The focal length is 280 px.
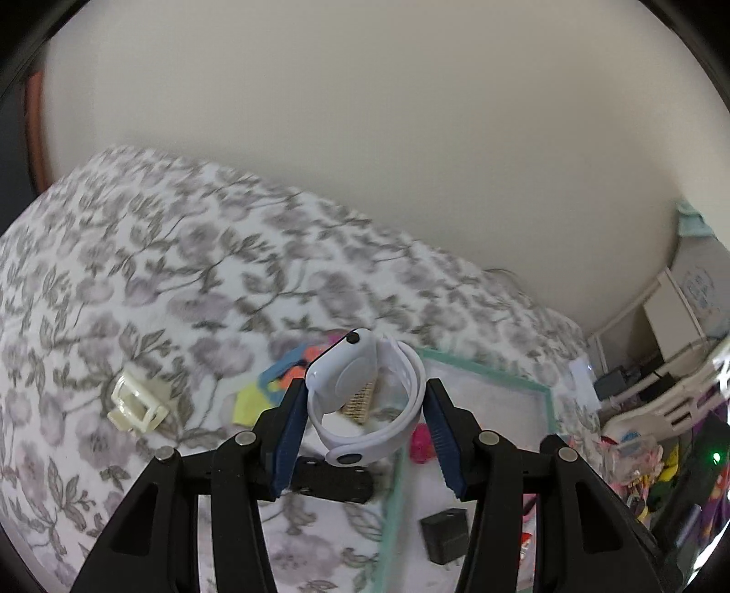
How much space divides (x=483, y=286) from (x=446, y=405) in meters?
0.429

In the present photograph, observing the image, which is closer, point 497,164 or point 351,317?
point 351,317

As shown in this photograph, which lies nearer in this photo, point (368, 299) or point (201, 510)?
point (201, 510)

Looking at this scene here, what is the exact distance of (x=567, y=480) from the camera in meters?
0.049

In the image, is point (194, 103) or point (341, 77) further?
point (194, 103)

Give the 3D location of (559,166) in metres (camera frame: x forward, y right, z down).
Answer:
(0.358, 0.349, -0.262)

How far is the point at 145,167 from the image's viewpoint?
38.5cm

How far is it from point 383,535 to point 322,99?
0.600m

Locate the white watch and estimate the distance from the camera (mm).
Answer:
[365,402], 270 mm

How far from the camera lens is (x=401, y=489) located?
0.779 ft

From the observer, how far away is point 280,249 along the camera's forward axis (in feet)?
1.209

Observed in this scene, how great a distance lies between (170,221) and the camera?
0.333 meters

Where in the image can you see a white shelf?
(671,310)

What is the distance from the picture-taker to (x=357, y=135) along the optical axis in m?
0.404

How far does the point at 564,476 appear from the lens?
51 millimetres

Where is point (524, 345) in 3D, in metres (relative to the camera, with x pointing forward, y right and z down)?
(0.421, 0.273, 0.055)

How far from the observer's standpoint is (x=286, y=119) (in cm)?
39.6

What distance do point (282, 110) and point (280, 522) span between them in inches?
22.85

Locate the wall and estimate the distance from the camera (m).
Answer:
(365, 137), 0.405 m

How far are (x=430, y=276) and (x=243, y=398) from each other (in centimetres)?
32.6
